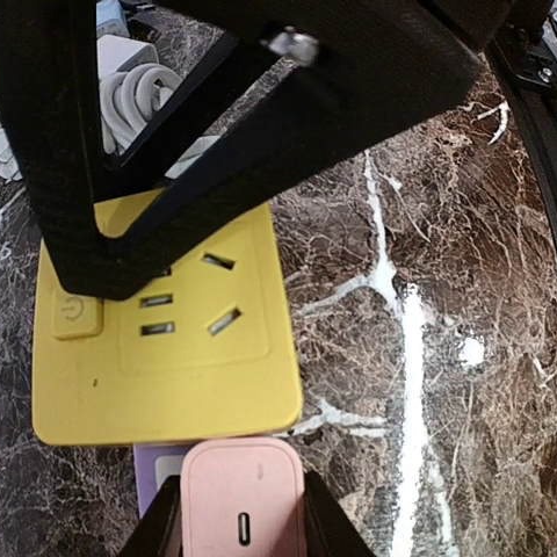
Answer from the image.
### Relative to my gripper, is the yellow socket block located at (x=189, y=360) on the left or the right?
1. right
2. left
2

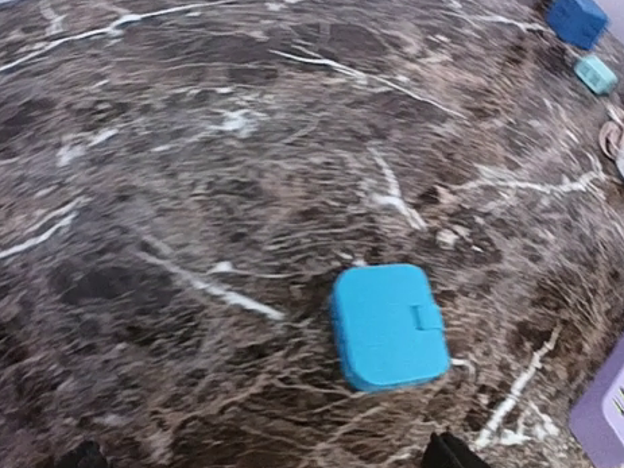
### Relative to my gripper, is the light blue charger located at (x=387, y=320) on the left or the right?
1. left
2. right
2

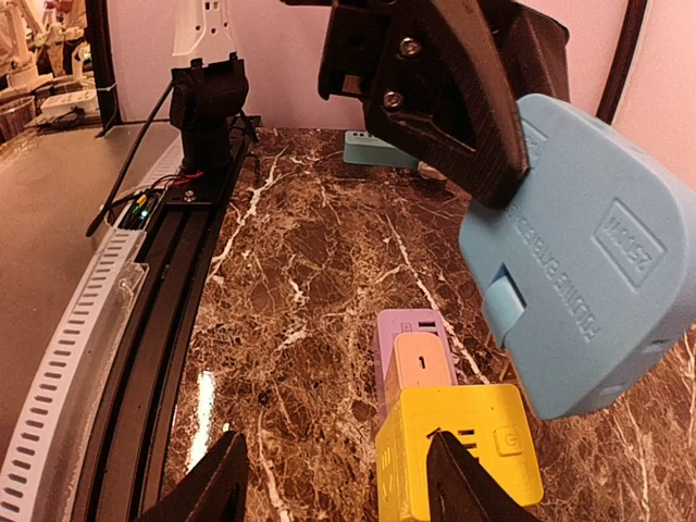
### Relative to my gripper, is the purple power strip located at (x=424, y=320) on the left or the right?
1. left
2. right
2

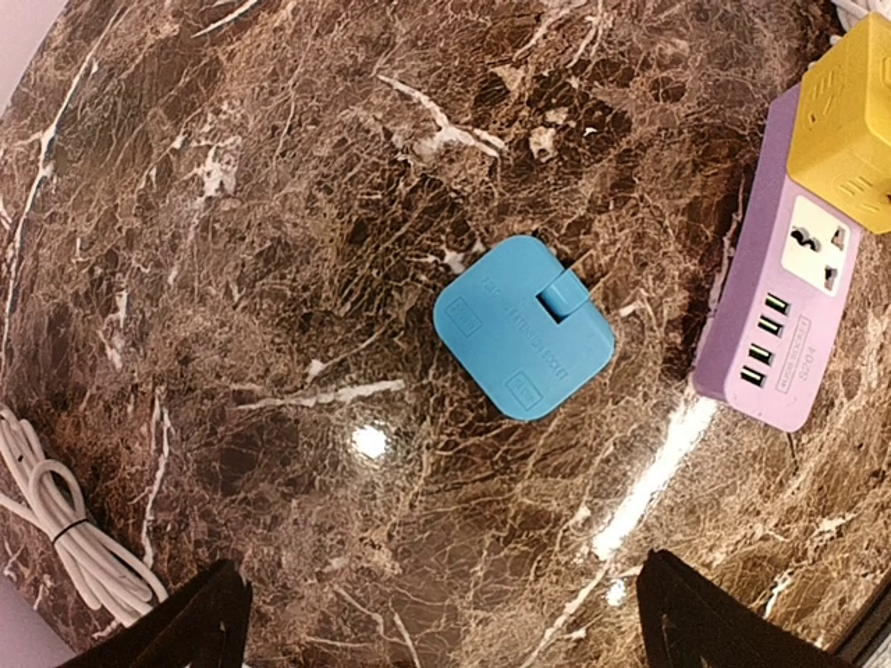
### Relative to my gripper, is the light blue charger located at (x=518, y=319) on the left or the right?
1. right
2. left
1

